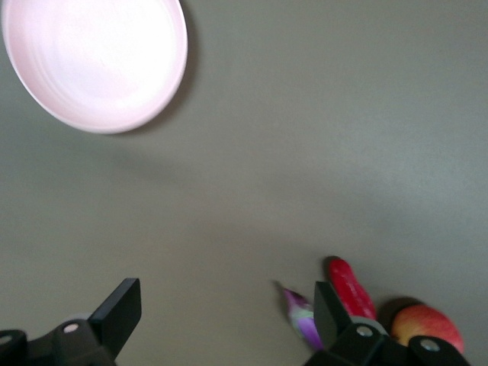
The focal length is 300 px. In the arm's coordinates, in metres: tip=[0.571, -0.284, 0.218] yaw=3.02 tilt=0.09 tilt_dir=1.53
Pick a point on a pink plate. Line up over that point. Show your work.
Pink plate: at (101, 62)
Going straight down, the gripper lands at: (237, 204)
Offset right in the picture: about -0.151 m
Offset up in the picture: about 0.175 m
Picture right, in the arm's axes = (cos(yaw), sin(yaw)) = (cos(3.02), sin(3.02)) = (-0.993, 0.121)
Picture up, in the arm's axes = (-sin(yaw), cos(yaw)) = (-0.121, -0.993)
Move = offset right * picture right + offset up * picture up = -0.151 * (-0.993, 0.121) + 0.175 * (-0.121, -0.993) = (0.129, -0.192) m
Goal = tip + move = (0.571, -0.284) + (0.129, -0.192) = (0.700, -0.476) m
Distance to move = sqrt(0.129^2 + (-0.192)^2) = 0.231 m
Lined up to begin with (within 0.02 m)? 0.231 >= 0.02, so no
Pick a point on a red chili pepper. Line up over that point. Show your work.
Red chili pepper: at (354, 297)
Going straight down, the gripper lands at: (237, 204)
Offset right in the picture: about 0.149 m
Offset up in the picture: about -0.121 m
Picture right, in the arm's axes = (cos(yaw), sin(yaw)) = (cos(3.02), sin(3.02)) = (-0.993, 0.121)
Picture up, in the arm's axes = (-sin(yaw), cos(yaw)) = (-0.121, -0.993)
Move = offset right * picture right + offset up * picture up = 0.149 * (-0.993, 0.121) + (-0.121) * (-0.121, -0.993) = (-0.133, 0.138) m
Goal = tip + move = (0.571, -0.284) + (-0.133, 0.138) = (0.438, -0.146) m
Distance to move = sqrt((-0.133)^2 + 0.138^2) = 0.192 m
Lined up to begin with (within 0.02 m)? 0.192 >= 0.02, so no
